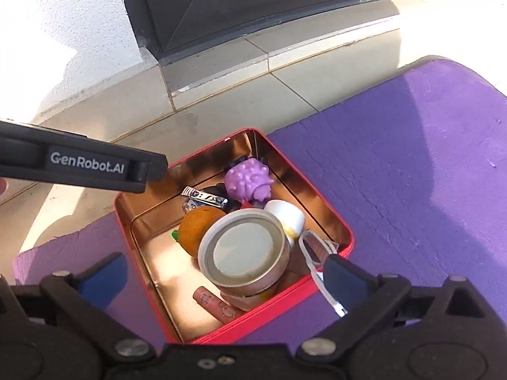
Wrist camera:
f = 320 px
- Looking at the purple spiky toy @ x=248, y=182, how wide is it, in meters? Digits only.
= 0.050
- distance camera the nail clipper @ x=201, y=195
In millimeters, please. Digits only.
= 354
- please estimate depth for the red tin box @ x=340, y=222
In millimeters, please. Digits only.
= 271
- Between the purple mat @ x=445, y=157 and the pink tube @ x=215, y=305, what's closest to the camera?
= pink tube
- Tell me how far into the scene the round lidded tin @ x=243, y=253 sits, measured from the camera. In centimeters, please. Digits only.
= 25.6
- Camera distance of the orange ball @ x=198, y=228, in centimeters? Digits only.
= 29.5
